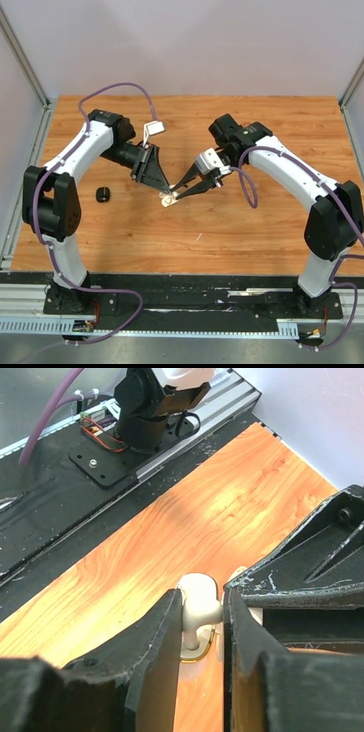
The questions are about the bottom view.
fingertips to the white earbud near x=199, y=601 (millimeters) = 5
